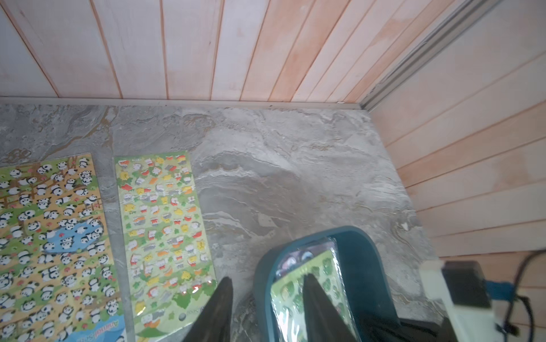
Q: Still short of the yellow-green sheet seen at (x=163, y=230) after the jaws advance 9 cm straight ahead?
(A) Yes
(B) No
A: (A)
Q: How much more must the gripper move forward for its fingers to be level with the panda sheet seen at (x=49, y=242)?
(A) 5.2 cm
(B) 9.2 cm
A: (B)
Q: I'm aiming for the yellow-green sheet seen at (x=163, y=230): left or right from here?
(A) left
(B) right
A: (A)
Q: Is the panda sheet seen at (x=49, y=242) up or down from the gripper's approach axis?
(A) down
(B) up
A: (A)
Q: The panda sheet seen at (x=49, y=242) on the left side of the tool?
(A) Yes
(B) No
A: (A)
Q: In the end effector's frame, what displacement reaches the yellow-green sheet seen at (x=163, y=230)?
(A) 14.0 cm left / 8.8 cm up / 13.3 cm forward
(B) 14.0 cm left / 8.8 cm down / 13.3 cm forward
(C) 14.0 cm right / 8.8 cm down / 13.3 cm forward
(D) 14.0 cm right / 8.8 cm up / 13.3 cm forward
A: (B)
